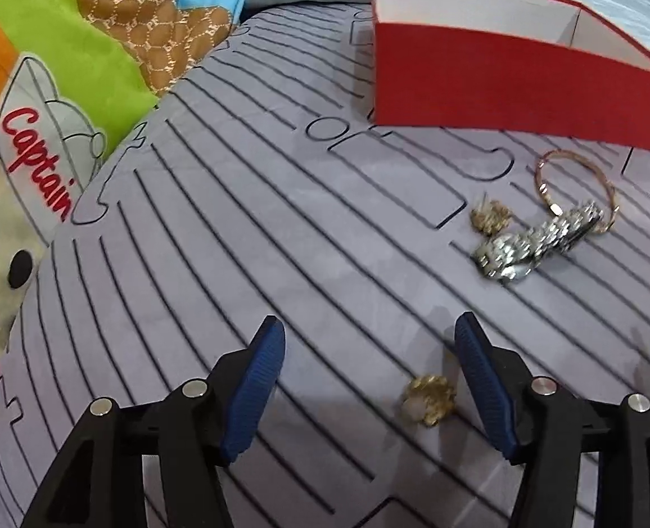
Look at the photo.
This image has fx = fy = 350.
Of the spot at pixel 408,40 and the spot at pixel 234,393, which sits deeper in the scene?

The more distant is the spot at pixel 408,40.

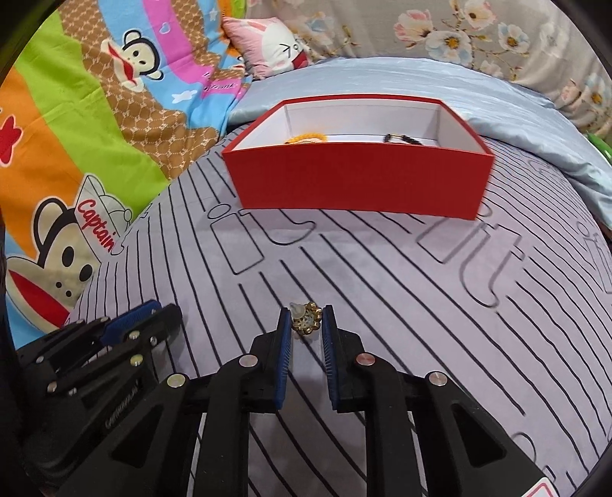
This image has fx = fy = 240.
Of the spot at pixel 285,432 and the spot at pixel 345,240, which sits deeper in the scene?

The more distant is the spot at pixel 345,240.

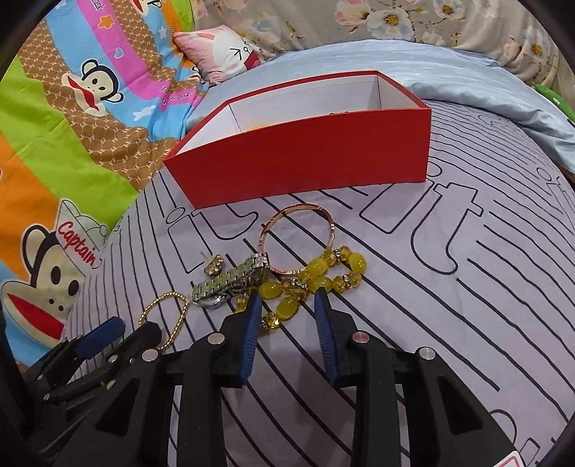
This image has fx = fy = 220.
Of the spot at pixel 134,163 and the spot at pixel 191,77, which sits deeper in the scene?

The more distant is the spot at pixel 191,77.

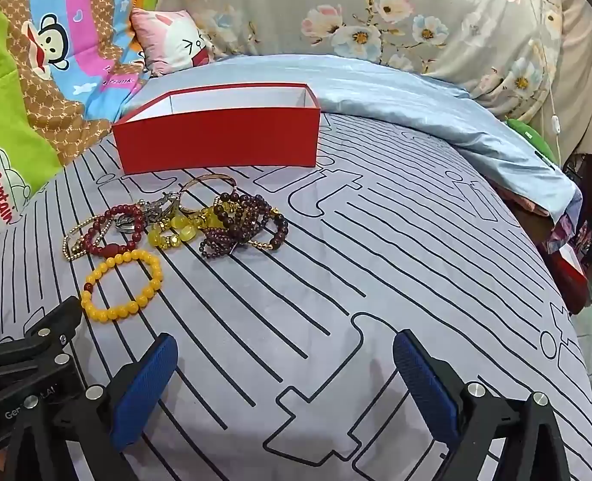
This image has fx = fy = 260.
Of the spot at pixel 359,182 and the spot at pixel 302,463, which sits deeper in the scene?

The more distant is the spot at pixel 359,182.

